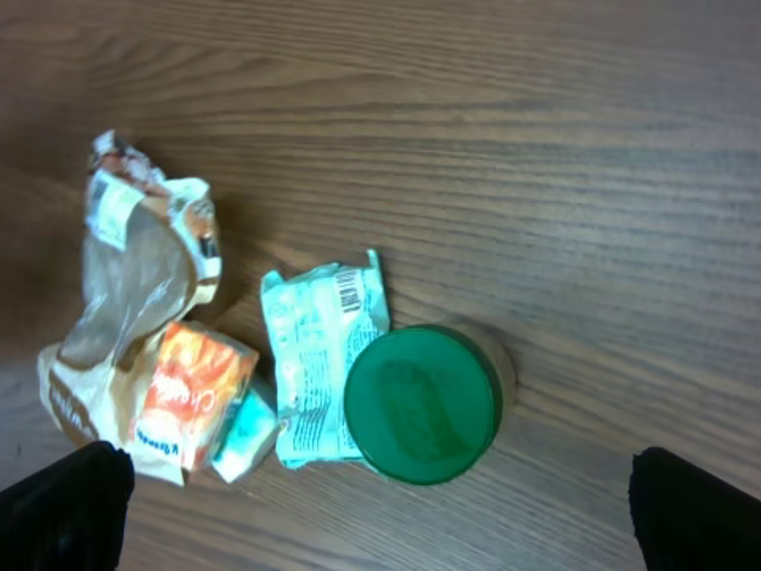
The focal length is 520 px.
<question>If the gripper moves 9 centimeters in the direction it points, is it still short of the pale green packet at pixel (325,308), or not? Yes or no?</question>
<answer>Yes.</answer>
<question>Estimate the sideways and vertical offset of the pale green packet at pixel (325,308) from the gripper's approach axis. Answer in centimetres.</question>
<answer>3.9 centimeters to the left, 6.7 centimeters down.</answer>
